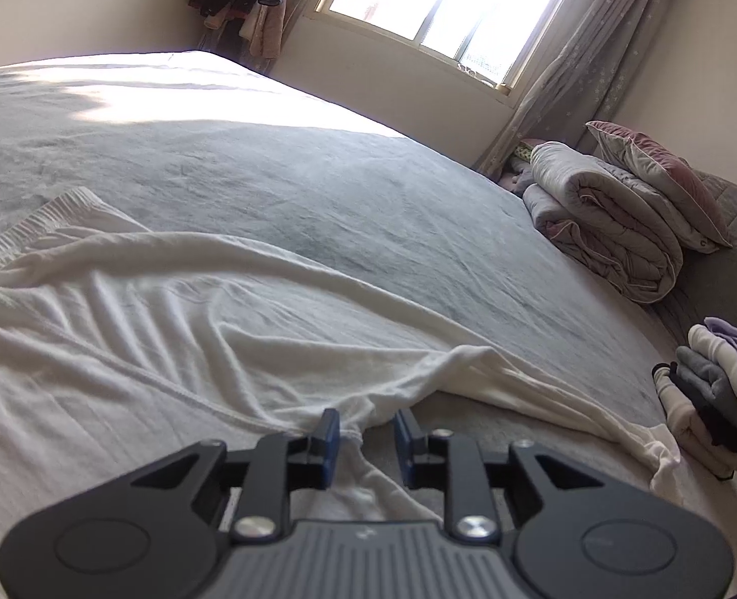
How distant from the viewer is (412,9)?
197.5 centimetres

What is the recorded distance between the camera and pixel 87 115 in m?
0.36

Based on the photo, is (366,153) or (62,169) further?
(366,153)

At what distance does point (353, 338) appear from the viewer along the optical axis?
24.3 cm

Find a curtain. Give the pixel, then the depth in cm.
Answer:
(587, 62), 173.1 cm

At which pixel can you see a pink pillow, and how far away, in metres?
[664,179], 0.799 metres

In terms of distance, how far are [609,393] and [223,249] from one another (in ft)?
1.40

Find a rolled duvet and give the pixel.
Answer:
(604,219)

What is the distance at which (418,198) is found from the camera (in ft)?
2.00

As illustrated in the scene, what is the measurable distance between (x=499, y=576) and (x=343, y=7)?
9.284ft

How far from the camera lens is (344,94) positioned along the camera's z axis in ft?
7.18

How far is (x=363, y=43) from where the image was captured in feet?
6.65

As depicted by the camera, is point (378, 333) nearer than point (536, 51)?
Yes

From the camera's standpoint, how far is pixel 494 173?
2158 millimetres

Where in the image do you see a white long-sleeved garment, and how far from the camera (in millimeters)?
(142, 336), 164 millimeters

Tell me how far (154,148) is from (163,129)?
3.55 inches

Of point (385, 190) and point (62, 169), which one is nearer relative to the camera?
point (62, 169)

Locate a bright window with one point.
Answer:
[446,11]

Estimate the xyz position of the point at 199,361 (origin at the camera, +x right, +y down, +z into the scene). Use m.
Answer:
(-0.083, 0.029, 0.171)

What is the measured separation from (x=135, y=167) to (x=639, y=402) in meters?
0.64

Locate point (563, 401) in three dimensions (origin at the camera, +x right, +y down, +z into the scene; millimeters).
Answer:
(164, 83, 279)

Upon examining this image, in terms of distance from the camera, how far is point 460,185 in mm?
934

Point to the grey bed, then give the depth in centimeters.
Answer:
[318,173], 49.9 centimeters
